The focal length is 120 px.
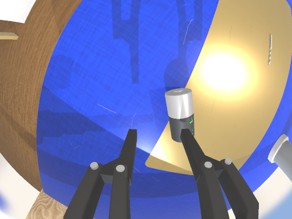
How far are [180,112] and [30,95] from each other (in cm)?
151.6

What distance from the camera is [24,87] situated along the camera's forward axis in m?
0.80

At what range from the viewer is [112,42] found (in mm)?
101

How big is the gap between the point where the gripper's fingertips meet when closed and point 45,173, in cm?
31.0

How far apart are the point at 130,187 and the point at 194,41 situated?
0.797 ft

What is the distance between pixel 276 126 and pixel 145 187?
31.6cm

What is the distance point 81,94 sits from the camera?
0.390 feet

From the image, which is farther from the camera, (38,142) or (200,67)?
(38,142)

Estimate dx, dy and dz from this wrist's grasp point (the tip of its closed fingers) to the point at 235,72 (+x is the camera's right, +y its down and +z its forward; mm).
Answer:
(100, -66, 13)

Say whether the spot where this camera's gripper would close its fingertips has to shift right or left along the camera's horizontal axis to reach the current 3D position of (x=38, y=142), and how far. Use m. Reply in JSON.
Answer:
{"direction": "left", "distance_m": 0.217}

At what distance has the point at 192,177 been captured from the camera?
6.83 inches

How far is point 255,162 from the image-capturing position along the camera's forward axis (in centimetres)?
17.8

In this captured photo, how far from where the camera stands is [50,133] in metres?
0.14

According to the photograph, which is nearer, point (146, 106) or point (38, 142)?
point (146, 106)

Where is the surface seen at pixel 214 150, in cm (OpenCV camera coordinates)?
(10.4, 6.2, 15.0)

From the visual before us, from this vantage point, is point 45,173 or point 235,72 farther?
point 45,173

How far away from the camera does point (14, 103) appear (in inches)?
34.03

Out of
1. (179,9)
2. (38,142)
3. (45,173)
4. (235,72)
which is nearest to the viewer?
(179,9)

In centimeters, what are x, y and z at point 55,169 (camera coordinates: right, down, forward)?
(-19.3, 12.9, 17.3)

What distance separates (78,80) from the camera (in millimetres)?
113

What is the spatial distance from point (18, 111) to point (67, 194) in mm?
1680

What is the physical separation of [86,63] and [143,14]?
7.7 centimetres

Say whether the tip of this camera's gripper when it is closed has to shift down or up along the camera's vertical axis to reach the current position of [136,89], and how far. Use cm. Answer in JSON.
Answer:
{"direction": "up", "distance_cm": 4.1}

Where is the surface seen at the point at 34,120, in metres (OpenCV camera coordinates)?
(-1.356, 0.128, 0.947)

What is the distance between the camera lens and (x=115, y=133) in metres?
0.14

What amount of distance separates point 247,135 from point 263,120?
0.05 metres

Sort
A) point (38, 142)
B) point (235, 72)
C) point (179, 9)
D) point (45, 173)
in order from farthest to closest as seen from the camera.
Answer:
point (45, 173) > point (38, 142) > point (235, 72) > point (179, 9)
